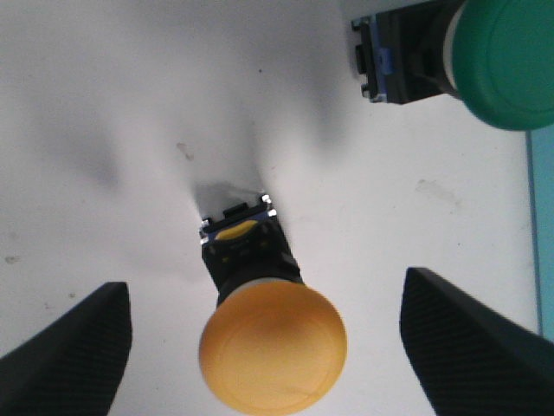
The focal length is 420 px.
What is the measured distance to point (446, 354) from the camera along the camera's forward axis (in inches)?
3.47

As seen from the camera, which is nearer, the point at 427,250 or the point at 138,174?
the point at 138,174

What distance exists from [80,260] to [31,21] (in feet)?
0.296

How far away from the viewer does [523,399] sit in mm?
66

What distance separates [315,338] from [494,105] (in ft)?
0.231

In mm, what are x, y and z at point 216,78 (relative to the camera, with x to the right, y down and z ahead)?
(-23, -42, 162)

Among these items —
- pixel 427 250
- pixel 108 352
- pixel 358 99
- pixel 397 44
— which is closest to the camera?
pixel 108 352

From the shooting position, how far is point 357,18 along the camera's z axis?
161 millimetres

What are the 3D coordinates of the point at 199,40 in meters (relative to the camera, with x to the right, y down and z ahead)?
(-0.029, -0.055, 0.158)

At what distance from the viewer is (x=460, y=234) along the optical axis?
197mm

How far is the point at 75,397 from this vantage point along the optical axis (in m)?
0.078

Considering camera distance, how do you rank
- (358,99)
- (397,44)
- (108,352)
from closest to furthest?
(108,352) < (397,44) < (358,99)

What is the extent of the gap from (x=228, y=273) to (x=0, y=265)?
9.6 centimetres

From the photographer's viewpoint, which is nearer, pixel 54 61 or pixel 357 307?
pixel 54 61

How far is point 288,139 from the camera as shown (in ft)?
0.564

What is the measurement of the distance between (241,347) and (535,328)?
178 millimetres

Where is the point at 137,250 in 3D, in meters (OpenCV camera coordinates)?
(-0.057, 0.025, 0.175)

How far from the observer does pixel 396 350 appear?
209mm

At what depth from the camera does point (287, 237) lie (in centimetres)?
18.4

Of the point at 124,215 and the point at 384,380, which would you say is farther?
the point at 384,380

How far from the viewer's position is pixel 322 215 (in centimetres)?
18.3

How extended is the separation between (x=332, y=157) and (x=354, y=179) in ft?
0.047

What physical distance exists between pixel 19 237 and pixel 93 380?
0.105 metres
